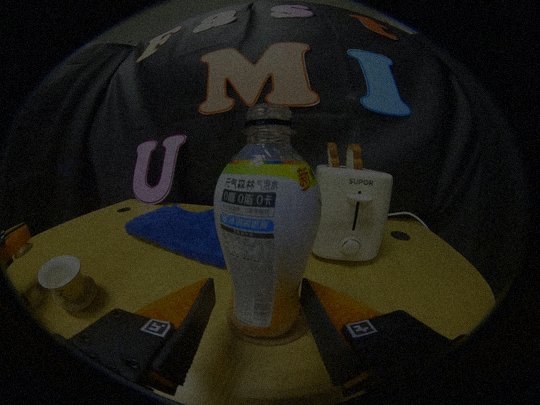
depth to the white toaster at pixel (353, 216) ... 24.3 centimetres
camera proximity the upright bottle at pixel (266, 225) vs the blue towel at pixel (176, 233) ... the upright bottle
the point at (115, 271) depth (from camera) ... 19.8 centimetres
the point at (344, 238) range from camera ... 25.4 centimetres
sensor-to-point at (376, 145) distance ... 41.6 centimetres
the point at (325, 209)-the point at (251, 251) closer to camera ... the point at (251, 251)
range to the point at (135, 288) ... 17.3 centimetres
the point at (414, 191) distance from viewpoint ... 41.2 centimetres
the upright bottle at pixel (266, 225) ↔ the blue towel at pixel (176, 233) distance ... 29.5 centimetres
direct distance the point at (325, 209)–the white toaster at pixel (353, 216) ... 4.5 centimetres
